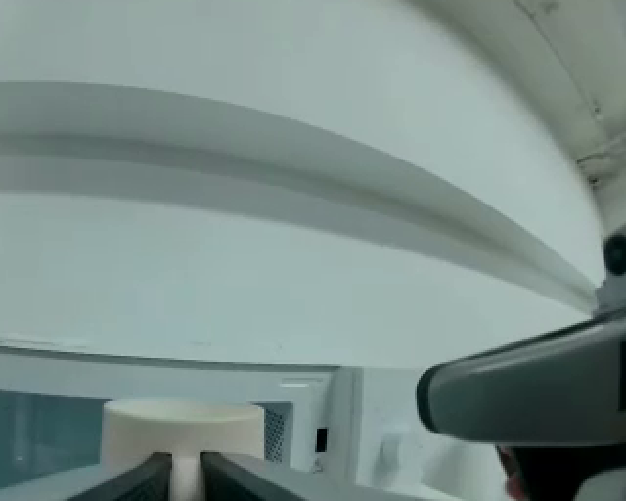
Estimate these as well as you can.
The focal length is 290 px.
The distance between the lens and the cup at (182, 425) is 4 inches.
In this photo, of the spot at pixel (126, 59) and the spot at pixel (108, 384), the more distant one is the spot at pixel (126, 59).
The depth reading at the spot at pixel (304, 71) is 28 inches.
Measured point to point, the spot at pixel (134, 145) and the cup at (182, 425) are 26 inches apart.
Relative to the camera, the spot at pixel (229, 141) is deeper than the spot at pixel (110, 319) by 9 inches.
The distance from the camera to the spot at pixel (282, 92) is 25 inches.
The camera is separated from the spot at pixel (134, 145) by 23 inches.
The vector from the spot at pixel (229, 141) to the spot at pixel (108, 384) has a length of 24 inches.
